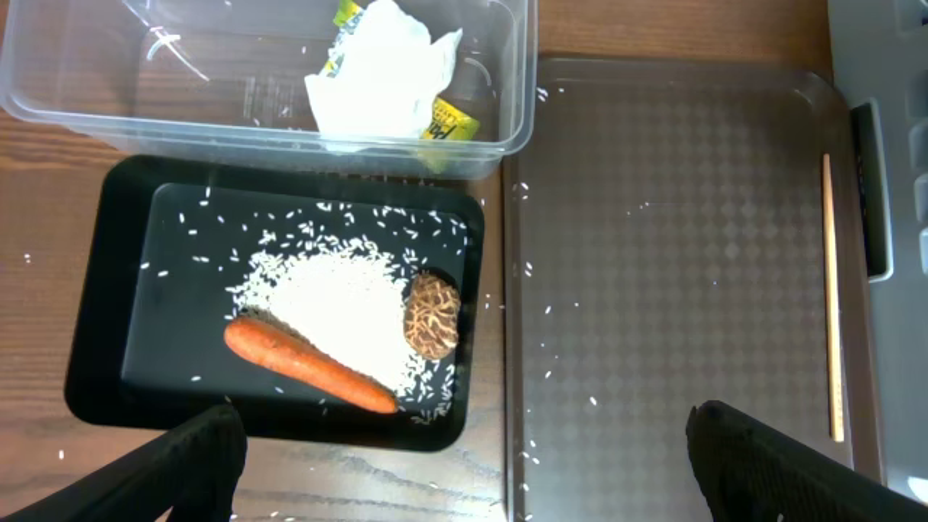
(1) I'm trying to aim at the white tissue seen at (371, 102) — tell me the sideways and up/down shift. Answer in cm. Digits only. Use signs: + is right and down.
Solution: (-6.9, -2.5)
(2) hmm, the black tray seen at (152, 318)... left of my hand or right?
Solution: left
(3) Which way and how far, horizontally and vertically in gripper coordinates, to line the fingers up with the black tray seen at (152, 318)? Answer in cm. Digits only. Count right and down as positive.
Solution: (-23.9, 12.3)
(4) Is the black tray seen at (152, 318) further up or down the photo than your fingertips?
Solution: up
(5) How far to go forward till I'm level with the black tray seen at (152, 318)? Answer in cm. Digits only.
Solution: 22.9
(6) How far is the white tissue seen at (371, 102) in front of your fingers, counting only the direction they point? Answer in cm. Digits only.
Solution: 28.7
